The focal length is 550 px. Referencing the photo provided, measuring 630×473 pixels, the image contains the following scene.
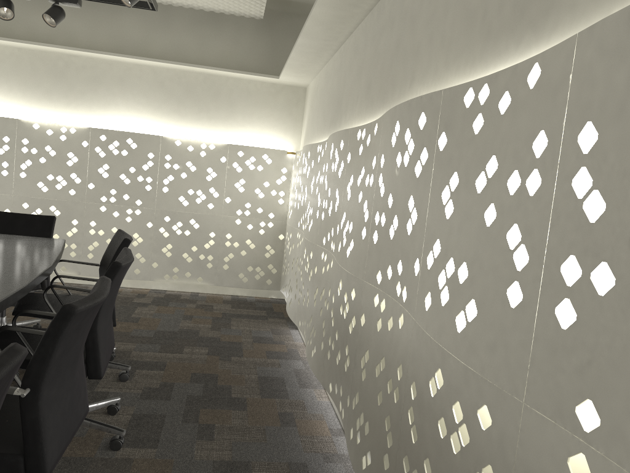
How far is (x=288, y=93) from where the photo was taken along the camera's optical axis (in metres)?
5.10

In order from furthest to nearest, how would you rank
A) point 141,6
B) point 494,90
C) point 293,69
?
1. point 293,69
2. point 141,6
3. point 494,90

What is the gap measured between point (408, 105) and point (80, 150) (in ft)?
12.5

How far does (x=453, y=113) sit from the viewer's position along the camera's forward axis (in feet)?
4.74

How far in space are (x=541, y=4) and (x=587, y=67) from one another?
38cm

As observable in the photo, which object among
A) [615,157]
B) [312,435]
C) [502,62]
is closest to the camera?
[615,157]

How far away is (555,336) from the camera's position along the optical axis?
915mm

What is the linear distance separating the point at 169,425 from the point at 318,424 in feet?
2.23

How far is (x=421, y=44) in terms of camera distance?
1.94m

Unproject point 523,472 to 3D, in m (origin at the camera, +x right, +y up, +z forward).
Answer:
(0.37, -0.42, 0.97)

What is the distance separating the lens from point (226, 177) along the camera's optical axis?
4.95m

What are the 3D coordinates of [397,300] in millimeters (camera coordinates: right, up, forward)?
(271, -212, 1800)

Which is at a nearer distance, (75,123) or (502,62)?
(502,62)

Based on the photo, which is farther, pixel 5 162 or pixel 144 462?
pixel 5 162

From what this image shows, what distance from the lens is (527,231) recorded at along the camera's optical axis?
1021mm

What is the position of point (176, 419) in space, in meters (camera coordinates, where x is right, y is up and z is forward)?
(-0.63, -0.82, 2.46)

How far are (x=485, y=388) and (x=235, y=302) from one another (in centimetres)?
397

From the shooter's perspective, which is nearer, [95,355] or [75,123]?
[95,355]

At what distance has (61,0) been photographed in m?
3.20

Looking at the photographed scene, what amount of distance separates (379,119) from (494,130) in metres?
1.01

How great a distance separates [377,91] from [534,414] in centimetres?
183

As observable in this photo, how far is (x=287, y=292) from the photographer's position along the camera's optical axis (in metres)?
4.69

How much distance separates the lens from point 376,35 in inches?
103
